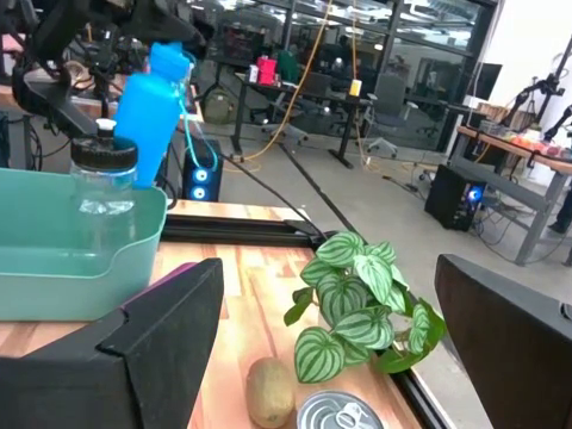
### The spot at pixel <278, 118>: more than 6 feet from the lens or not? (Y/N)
Y.

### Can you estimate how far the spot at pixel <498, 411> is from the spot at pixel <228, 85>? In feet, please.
15.6 feet.

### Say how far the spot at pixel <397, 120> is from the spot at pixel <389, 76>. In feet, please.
1.8 feet.

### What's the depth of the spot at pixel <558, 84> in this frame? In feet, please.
12.2 feet.

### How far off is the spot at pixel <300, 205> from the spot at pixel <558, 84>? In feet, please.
9.7 feet.

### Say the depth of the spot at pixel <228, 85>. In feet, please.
14.9 feet.

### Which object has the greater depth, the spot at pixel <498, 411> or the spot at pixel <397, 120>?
The spot at pixel <397, 120>.

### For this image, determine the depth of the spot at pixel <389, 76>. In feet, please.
14.7 feet.

